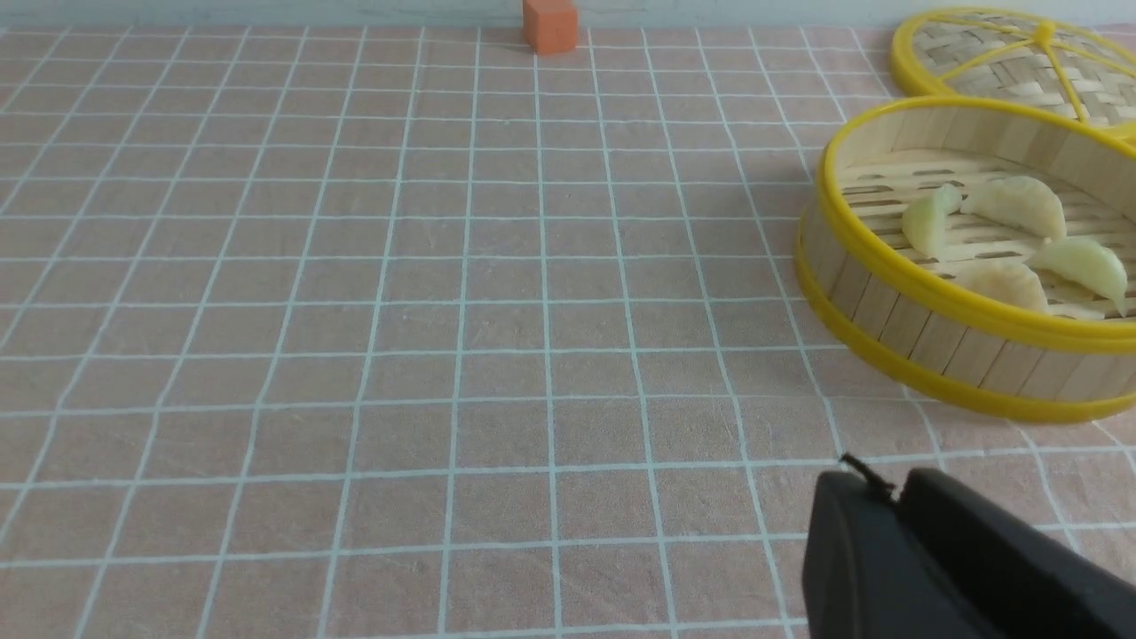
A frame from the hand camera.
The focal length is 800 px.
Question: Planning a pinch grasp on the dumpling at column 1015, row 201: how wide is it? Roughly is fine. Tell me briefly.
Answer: About 3 cm, judging by the image.

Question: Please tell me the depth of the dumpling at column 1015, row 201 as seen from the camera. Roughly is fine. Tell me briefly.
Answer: Around 48 cm.

